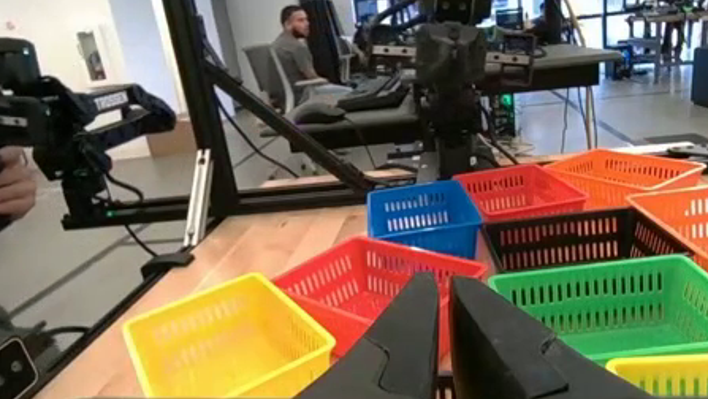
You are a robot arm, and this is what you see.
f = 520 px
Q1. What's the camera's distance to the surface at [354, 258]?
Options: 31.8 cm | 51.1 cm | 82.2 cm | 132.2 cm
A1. 51.1 cm

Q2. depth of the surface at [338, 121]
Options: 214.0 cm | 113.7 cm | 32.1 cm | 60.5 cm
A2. 113.7 cm

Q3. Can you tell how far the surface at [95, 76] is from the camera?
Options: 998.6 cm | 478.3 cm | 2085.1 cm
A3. 478.3 cm

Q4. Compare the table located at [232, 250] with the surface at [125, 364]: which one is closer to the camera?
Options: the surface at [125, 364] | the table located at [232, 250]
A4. the surface at [125, 364]

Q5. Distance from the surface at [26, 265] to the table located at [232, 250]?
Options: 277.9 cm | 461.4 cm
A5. 277.9 cm

